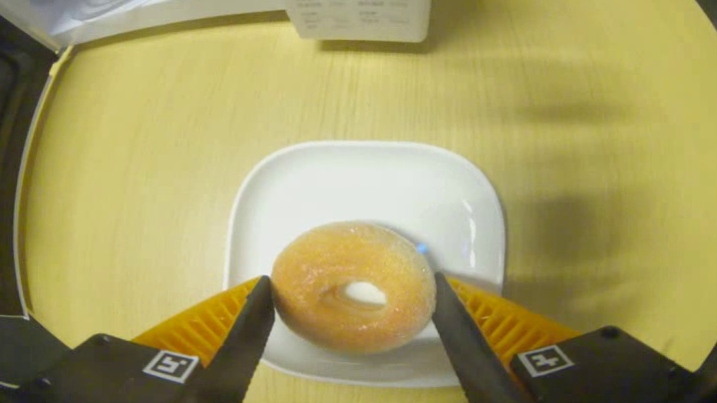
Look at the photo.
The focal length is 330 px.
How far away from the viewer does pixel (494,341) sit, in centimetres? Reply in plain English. Relative to the camera, pixel (494,341) sits at a depth of 9.4 cm.
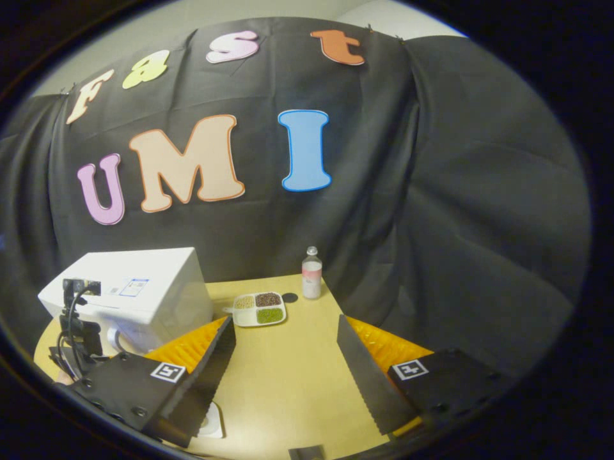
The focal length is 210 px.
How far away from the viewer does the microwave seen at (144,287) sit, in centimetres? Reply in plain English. Relative to the camera, the microwave seen at (144,287) sits at a depth of 29.1 cm.
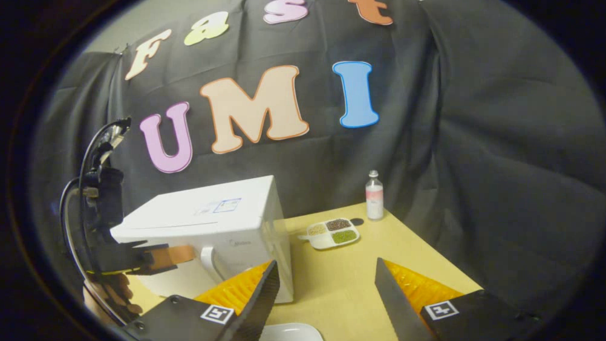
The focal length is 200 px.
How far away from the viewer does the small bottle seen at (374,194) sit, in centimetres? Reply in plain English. Relative to the camera, the small bottle seen at (374,194) sits at a depth of 63.2 cm.
